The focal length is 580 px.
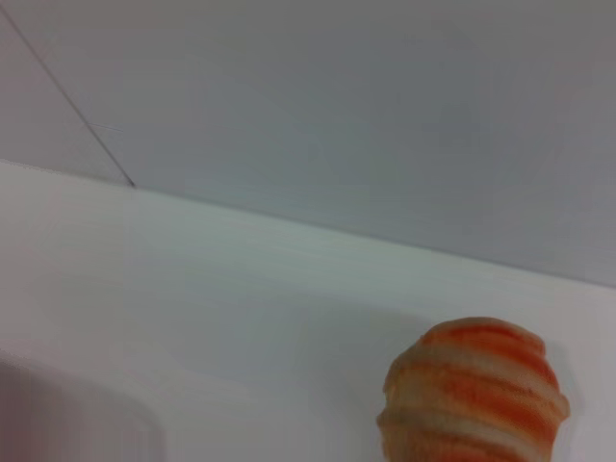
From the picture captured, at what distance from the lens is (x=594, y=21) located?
0.17 meters

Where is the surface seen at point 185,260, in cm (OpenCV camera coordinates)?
(-7.8, 1.7, 35.2)

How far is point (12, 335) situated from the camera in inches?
13.59

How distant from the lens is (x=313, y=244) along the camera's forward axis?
0.34 meters

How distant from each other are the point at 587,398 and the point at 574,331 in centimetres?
3.3

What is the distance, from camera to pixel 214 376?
1.014ft

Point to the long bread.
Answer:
[471, 395]

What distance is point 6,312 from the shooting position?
35.5cm

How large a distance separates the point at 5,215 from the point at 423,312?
28.6 centimetres

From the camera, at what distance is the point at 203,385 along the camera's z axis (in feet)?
1.01

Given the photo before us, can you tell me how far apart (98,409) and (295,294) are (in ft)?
0.39

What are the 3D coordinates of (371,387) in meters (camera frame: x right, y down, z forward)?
(0.028, 0.077, 0.292)

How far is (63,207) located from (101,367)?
124 mm

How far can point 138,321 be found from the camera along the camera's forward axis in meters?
0.34

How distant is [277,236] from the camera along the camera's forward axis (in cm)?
34.7
